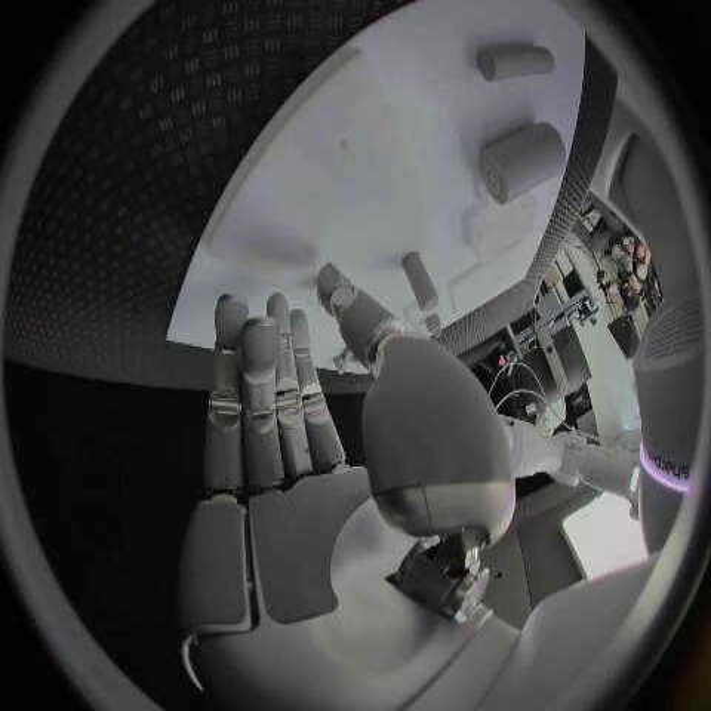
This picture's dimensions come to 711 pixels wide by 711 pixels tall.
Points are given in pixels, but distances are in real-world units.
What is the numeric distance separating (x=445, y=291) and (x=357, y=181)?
0.614 ft

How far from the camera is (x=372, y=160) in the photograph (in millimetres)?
88

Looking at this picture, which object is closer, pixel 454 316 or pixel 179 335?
pixel 179 335

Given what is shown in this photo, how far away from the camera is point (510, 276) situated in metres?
0.264

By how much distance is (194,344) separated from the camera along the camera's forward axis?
0.166 metres

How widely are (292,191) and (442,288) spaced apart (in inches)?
8.13

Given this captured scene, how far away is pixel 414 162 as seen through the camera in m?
0.095

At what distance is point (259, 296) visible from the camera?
155mm

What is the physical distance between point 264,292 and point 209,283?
4.5 cm

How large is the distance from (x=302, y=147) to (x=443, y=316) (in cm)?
30.3

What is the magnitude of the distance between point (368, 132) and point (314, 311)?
137 millimetres

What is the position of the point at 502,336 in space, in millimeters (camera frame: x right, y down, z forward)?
(1135, -100, 1215)

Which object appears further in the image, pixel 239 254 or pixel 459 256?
pixel 459 256

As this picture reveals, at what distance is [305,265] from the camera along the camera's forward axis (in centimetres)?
13.3

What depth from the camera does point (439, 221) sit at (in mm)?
139

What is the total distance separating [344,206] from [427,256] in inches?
4.06

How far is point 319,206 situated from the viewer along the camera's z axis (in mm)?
101

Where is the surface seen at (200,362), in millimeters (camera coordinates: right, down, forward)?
(-183, 8, 204)

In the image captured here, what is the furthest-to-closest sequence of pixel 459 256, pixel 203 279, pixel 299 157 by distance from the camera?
pixel 459 256
pixel 203 279
pixel 299 157

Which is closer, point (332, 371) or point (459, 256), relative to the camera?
point (459, 256)

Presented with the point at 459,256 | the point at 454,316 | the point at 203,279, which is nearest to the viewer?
the point at 203,279

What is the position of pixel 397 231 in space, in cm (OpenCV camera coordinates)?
(3.7, -7.5, 13.9)

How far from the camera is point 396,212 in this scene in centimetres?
12.3
